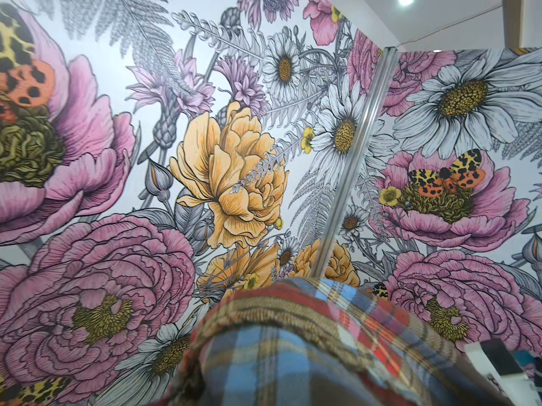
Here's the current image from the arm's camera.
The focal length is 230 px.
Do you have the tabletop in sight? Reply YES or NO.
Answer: NO.
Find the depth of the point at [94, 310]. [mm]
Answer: 371mm.
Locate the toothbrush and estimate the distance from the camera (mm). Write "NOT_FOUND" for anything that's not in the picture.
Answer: NOT_FOUND
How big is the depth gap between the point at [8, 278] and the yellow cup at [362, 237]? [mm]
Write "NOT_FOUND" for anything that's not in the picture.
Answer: NOT_FOUND
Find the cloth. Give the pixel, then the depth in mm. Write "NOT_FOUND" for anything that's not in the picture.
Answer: [316, 351], 78mm
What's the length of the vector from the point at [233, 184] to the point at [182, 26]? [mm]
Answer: 278mm.
